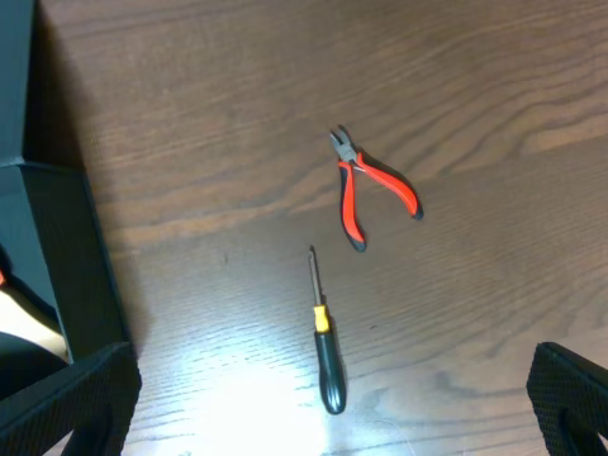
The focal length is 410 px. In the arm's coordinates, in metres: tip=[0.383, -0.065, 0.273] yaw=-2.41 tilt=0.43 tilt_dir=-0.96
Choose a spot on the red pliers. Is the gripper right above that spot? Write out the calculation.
Red pliers: at (352, 156)
Where the gripper would land: (315, 264)
Error right in the picture ≈ 0.032 m
Error up in the picture ≈ 0.096 m
Picture right, in the arm's axes = (cos(yaw), sin(yaw)) = (cos(-2.41), sin(-2.41)) = (-0.744, -0.668)
Picture up, in the arm's axes = (-sin(yaw), cos(yaw)) = (0.668, -0.744)
Move = error right * picture right + error up * picture up = 0.032 * (-0.744, -0.668) + 0.096 * (0.668, -0.744) = (0.040, -0.093) m
Target = tip + move = (0.383, -0.065) + (0.040, -0.093) = (0.423, -0.158) m
Distance to move = sqrt(0.040^2 + (-0.093)^2) = 0.101 m
Lined up (within 0.02 m)? 0.101 >= 0.02, so no
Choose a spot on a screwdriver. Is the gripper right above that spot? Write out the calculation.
Screwdriver: at (332, 375)
Where the gripper would land: (315, 264)
Error right in the picture ≈ 0.016 m
Error up in the picture ≈ -0.100 m
Picture right, in the arm's axes = (cos(yaw), sin(yaw)) = (cos(-2.41), sin(-2.41)) = (-0.744, -0.668)
Picture up, in the arm's axes = (-sin(yaw), cos(yaw)) = (0.668, -0.744)
Move = error right * picture right + error up * picture up = 0.016 * (-0.744, -0.668) + (-0.100) * (0.668, -0.744) = (-0.079, 0.064) m
Target = tip + move = (0.383, -0.065) + (-0.079, 0.064) = (0.304, -0.001) m
Distance to move = sqrt((-0.079)^2 + 0.064^2) = 0.102 m
Lined up (within 0.02 m)? 0.102 >= 0.02, so no
